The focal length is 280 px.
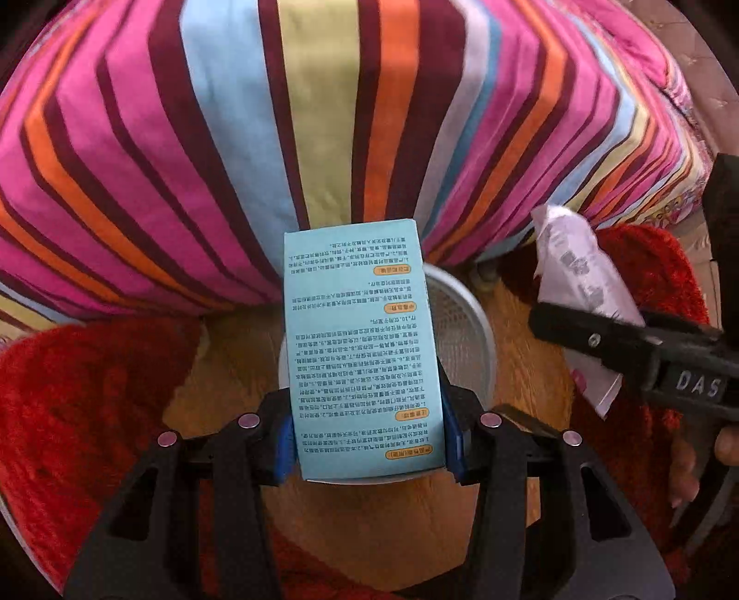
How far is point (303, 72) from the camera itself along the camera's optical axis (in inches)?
3.28

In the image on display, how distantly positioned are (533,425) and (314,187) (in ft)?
1.567

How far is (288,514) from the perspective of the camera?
0.445 m

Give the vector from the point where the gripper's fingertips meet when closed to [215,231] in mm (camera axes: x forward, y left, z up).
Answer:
(28, 97, 79)

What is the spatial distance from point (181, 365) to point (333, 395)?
31.7 cm

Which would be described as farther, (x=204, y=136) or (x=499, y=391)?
(x=499, y=391)

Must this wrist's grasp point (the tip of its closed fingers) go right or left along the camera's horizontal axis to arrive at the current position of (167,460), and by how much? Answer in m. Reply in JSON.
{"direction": "left", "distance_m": 0.053}

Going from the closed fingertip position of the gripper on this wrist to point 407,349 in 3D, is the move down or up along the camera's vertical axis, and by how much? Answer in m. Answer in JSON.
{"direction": "up", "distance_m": 0.021}

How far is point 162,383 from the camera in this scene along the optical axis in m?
0.231

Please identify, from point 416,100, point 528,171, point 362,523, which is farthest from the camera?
point 362,523

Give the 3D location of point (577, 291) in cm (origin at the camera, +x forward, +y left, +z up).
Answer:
(10.1, -9.2, 0.4)

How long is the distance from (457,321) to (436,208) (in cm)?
19.2

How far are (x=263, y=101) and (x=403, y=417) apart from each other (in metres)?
0.127

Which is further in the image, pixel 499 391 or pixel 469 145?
pixel 499 391

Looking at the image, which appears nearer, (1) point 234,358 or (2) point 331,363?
(2) point 331,363

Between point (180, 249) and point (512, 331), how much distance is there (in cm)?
62.7

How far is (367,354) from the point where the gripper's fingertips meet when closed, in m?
0.056

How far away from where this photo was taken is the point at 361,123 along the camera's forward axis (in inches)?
4.62

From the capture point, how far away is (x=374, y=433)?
2.83 inches

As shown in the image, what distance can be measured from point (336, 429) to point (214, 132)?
0.125 meters

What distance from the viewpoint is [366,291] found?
0.275 feet

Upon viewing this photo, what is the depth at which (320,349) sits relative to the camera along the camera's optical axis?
0.258ft

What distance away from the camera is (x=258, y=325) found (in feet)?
1.615

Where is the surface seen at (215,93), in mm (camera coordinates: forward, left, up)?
(77, 60, 82)

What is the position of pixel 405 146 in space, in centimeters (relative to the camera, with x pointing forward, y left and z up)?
(13.9, -2.0, 8.5)

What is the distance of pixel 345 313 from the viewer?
8.1cm

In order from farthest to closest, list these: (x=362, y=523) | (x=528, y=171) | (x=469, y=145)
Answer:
1. (x=362, y=523)
2. (x=528, y=171)
3. (x=469, y=145)
